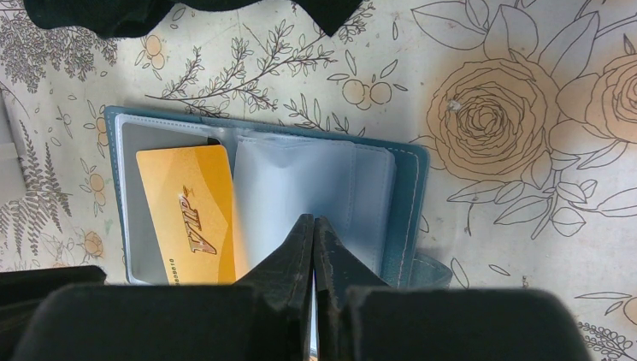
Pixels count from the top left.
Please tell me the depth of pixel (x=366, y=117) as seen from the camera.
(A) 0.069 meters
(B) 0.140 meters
(B)
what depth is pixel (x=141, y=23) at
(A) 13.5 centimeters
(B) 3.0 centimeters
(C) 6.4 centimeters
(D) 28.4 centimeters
(A)
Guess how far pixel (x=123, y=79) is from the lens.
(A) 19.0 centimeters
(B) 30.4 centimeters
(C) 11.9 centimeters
(A)
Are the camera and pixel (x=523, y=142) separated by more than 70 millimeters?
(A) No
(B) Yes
(B)
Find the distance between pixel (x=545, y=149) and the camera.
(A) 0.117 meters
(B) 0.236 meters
(A)
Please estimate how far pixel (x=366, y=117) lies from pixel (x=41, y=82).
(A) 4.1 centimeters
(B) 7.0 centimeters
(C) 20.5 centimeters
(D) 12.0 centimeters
(C)
